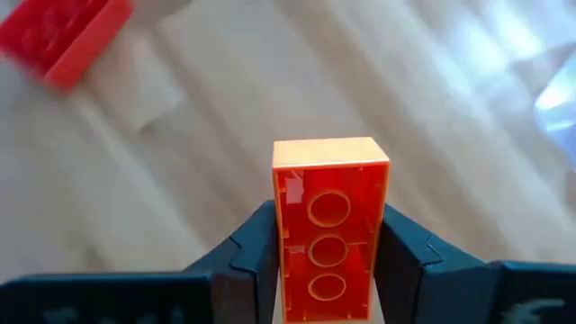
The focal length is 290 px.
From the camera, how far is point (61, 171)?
0.157 meters

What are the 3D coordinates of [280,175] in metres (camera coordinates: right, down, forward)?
(-0.004, 0.003, 0.078)

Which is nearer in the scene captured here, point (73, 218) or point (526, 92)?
point (73, 218)

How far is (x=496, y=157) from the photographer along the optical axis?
8.87 inches

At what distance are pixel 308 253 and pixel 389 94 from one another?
0.519 ft

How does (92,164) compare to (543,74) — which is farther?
(543,74)

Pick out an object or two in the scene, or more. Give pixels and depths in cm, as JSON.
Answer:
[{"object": "orange block", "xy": [328, 229], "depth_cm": 8.5}]

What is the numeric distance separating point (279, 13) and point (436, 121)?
5.43 inches

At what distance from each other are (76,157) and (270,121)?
4.41 inches

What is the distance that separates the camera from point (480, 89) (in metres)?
0.230

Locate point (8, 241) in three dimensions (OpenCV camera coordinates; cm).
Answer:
(-14.7, 4.0, 14.8)

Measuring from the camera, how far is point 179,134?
6.84 inches

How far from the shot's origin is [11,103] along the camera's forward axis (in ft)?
0.512

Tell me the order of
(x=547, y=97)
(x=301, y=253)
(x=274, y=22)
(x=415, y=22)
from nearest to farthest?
(x=301, y=253), (x=274, y=22), (x=415, y=22), (x=547, y=97)

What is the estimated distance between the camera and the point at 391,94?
0.211 metres

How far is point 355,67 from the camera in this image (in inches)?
8.13

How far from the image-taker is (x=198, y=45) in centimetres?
18.3

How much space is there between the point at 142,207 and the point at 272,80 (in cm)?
11.0
